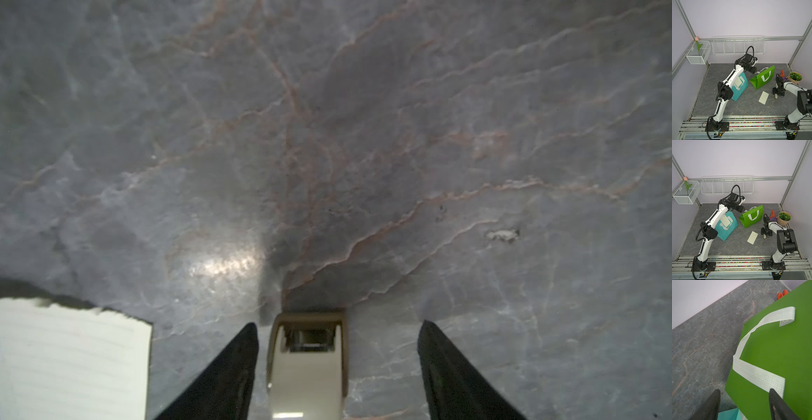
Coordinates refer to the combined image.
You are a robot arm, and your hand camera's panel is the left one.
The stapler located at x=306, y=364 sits 2.3cm from the gripper's fingertips.
